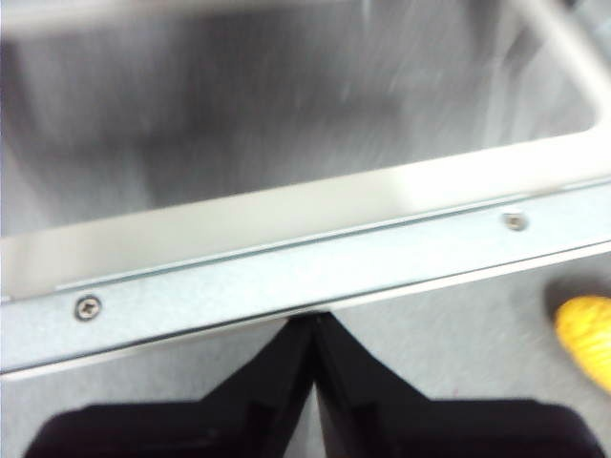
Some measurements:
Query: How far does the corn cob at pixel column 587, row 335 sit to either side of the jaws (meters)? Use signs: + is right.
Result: 0.151
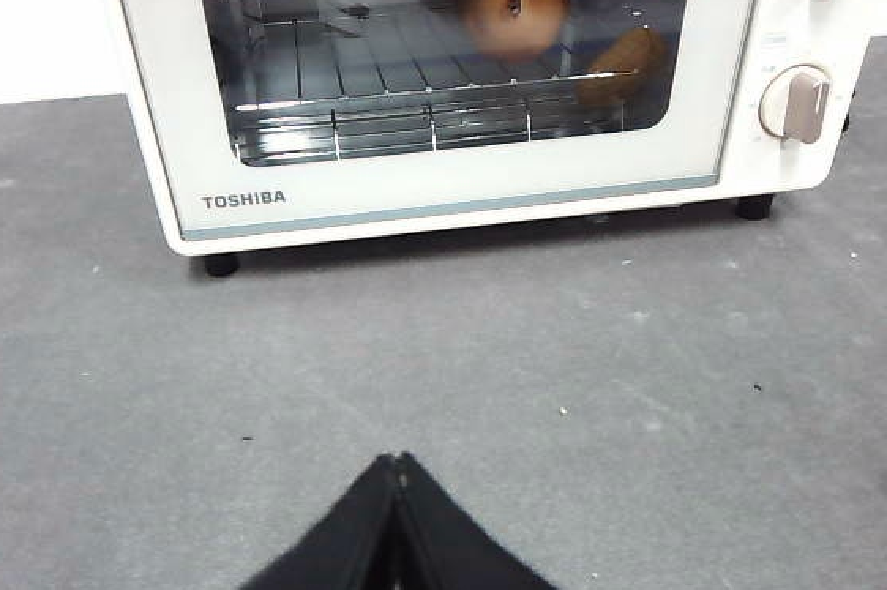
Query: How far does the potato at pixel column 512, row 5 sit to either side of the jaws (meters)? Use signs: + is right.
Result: 0.055
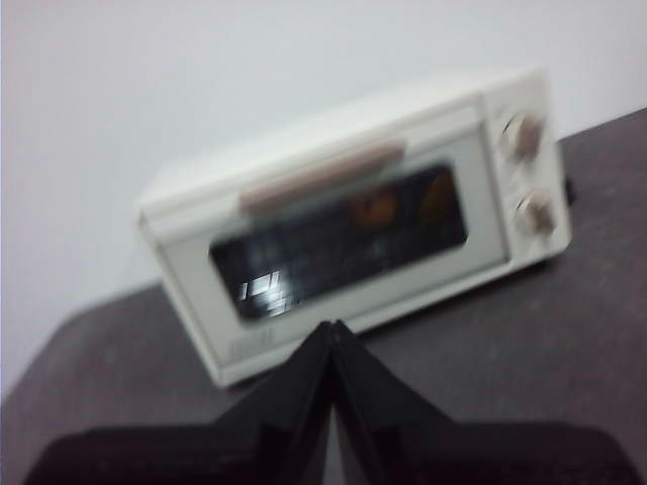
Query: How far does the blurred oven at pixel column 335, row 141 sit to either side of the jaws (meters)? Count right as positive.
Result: 0.002
